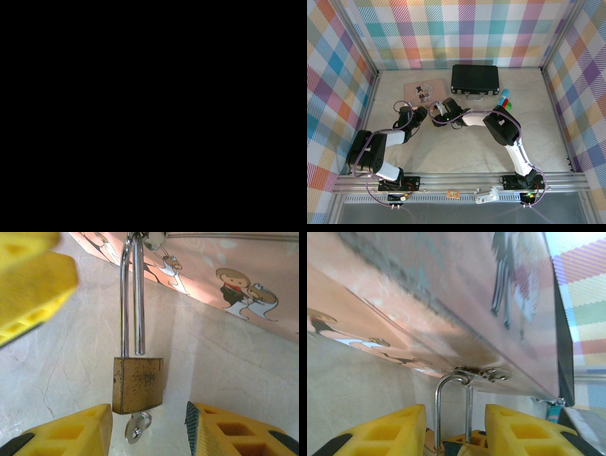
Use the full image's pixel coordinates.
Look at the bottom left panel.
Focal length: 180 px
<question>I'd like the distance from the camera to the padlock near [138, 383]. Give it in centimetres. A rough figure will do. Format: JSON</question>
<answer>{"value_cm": 9}</answer>
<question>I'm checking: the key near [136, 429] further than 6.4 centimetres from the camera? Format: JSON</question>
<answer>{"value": true}</answer>
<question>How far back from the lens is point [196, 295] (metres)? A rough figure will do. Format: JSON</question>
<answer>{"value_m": 0.11}</answer>
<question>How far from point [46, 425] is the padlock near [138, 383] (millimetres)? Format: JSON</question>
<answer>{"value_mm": 41}</answer>
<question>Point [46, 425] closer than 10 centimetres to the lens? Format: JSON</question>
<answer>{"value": true}</answer>
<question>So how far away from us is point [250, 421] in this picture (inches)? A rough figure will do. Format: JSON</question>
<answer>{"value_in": 3}</answer>
